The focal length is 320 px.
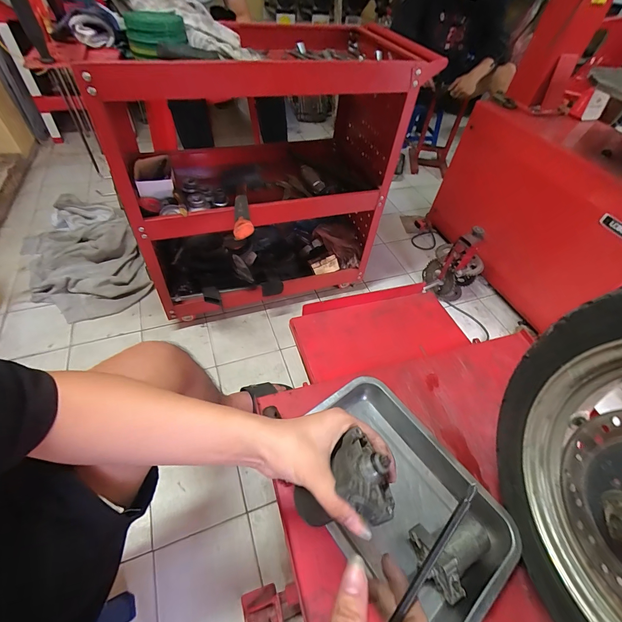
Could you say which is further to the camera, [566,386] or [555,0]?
[555,0]

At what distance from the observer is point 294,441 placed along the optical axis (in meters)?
0.300

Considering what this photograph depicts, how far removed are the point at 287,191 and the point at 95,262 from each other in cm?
74.3

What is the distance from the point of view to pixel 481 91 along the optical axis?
5.312 feet

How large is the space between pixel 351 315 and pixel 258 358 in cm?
38.8

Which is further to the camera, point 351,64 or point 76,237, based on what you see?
point 76,237

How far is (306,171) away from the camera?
95.8 centimetres

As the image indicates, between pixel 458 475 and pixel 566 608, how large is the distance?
0.163 m

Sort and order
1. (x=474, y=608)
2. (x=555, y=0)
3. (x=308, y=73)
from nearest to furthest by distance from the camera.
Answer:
(x=474, y=608) → (x=308, y=73) → (x=555, y=0)

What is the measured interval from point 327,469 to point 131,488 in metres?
0.262

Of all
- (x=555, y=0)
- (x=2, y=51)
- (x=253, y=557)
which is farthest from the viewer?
(x=2, y=51)

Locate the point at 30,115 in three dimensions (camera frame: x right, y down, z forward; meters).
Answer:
(-1.446, -1.011, 1.662)

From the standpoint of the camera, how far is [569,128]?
1104 mm

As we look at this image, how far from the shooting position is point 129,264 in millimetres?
1137

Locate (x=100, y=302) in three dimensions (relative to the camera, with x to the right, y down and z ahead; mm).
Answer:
(-688, -28, 1050)

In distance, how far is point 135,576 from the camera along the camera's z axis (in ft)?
2.102

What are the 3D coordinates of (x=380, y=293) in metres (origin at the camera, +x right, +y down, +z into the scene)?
(0.164, -0.040, 0.758)

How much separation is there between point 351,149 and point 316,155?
6.60 inches

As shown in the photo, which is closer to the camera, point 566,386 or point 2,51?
point 566,386

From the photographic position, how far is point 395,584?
25.6cm

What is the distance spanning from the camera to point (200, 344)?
3.311 feet

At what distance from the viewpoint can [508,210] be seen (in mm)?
1181

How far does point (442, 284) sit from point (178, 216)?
2.929ft
